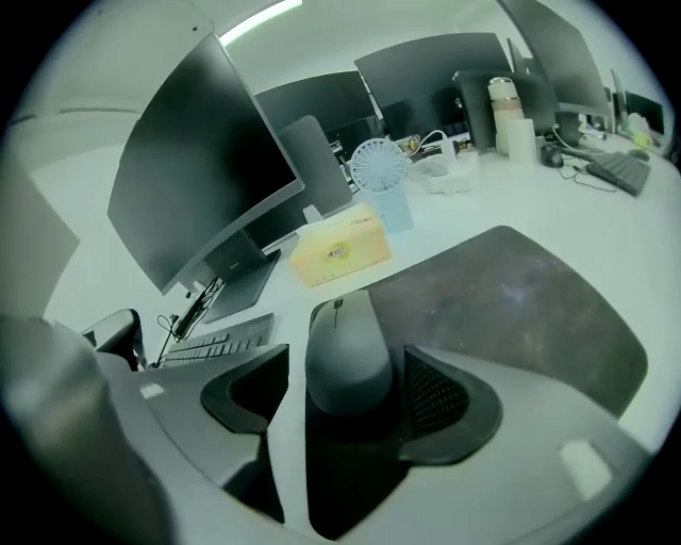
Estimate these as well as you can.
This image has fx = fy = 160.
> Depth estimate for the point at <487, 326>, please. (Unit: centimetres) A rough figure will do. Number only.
9
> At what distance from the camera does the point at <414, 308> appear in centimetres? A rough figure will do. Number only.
13
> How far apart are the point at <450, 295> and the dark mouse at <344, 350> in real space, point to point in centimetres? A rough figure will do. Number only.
10
